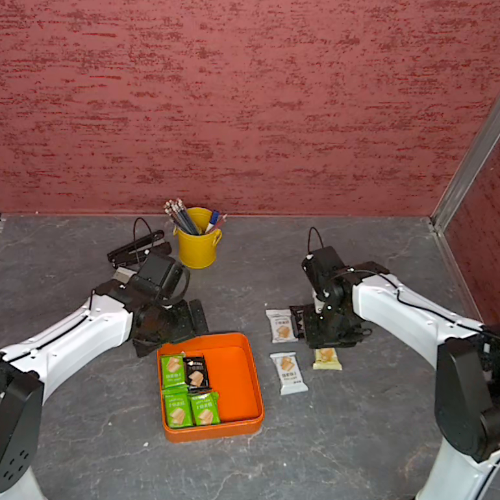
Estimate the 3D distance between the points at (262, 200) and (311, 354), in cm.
45.9
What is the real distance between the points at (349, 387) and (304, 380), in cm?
9.2
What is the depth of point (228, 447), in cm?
86.5
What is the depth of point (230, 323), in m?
1.039
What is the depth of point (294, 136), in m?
1.079
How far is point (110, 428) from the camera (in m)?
0.887
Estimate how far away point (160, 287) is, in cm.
70.9
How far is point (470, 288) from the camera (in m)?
1.163
